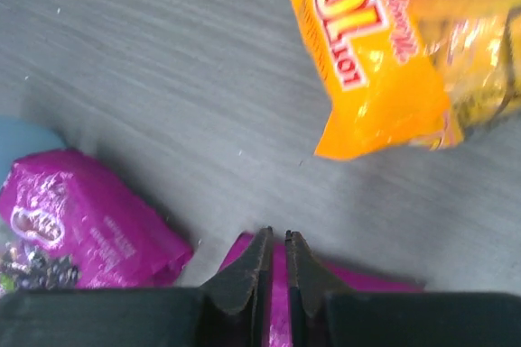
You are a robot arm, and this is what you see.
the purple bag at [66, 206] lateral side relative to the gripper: left
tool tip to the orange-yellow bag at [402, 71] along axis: 5.4 cm
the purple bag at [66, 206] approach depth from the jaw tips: 6.7 cm
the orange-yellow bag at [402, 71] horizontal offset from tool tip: right: 5.2 cm
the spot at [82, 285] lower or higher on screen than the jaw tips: lower
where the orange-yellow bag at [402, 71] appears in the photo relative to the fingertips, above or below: above
